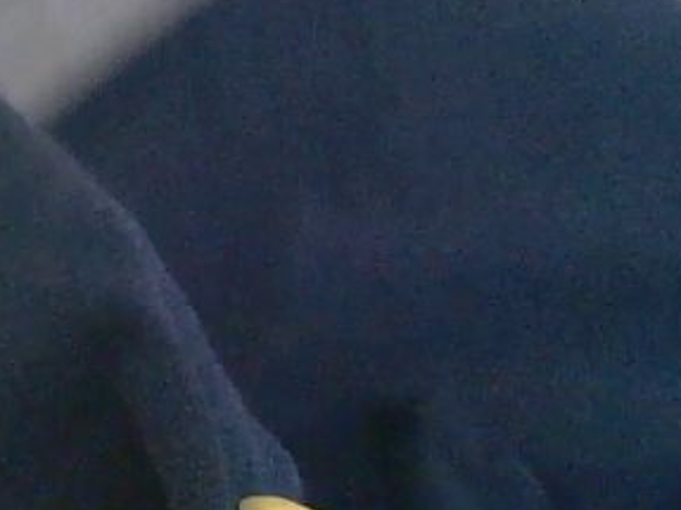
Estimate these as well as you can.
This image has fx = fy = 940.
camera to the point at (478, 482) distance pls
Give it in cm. 32.3
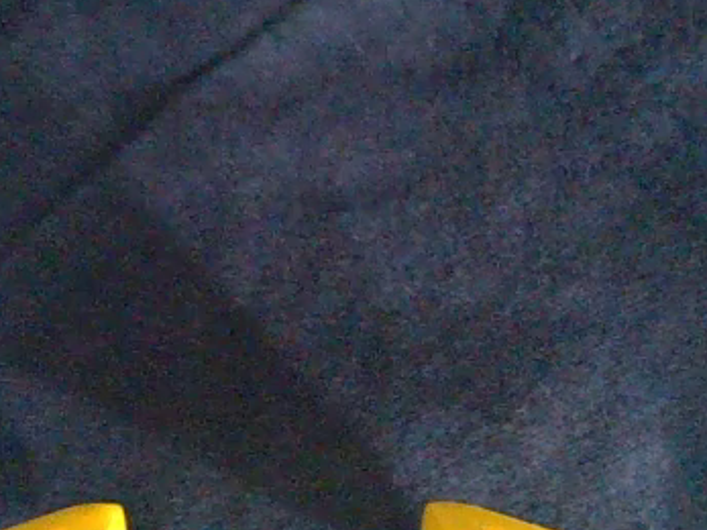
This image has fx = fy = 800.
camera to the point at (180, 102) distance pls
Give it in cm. 8.3
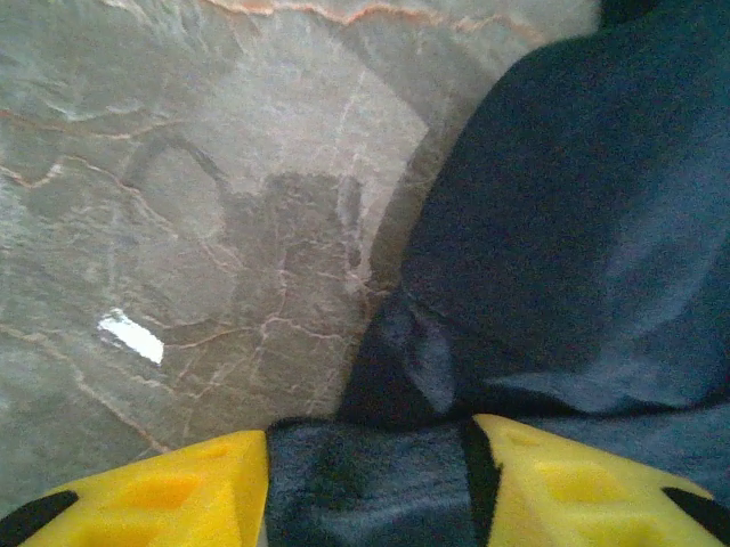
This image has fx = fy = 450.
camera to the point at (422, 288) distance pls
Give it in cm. 9.6
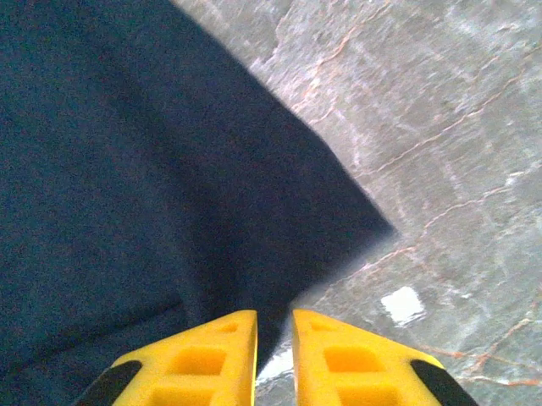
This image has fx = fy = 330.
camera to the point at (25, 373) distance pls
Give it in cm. 13.5
